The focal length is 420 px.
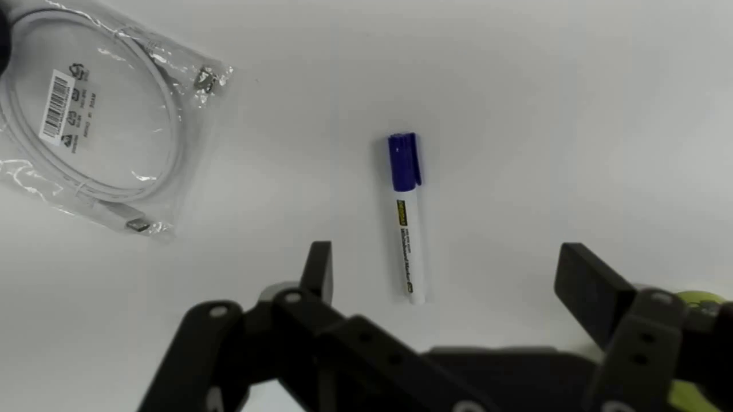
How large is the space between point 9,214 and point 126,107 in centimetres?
14.4

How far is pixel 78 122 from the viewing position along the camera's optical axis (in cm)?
29.9

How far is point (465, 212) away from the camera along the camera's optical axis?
0.306 m

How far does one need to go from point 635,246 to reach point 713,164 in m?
0.072

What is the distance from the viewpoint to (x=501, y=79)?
0.270 meters

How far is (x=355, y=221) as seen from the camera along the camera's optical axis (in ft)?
1.032

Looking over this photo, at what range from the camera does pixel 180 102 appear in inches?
11.40

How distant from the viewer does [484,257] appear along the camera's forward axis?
319 mm

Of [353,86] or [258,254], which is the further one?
[258,254]

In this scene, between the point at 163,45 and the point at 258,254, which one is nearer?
the point at 163,45

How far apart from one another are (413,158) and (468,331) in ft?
0.513

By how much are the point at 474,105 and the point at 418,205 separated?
0.079 meters

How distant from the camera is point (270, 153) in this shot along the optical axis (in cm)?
30.0

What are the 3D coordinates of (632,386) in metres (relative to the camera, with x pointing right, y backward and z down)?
(0.047, -0.075, 0.032)

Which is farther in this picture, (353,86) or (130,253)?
(130,253)

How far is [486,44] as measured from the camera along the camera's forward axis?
263 mm

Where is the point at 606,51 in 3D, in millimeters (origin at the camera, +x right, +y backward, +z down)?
(147, -260, -97)

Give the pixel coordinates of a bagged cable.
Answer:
(98,115)
